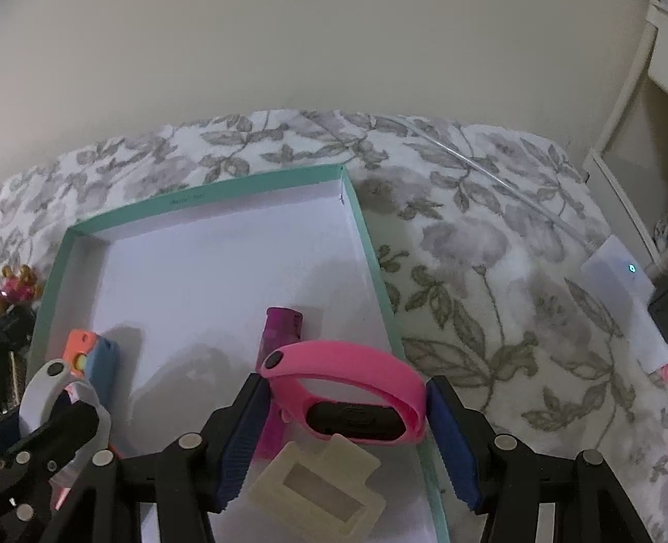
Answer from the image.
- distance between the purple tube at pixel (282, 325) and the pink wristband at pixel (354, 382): 0.07 metres.
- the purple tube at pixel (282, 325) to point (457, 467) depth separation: 0.09 metres.
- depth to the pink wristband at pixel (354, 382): 0.10 metres.
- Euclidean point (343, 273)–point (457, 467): 0.14 metres.
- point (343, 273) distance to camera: 0.19 metres.
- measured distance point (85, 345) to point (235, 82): 0.30 metres.
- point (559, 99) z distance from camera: 0.28 metres.
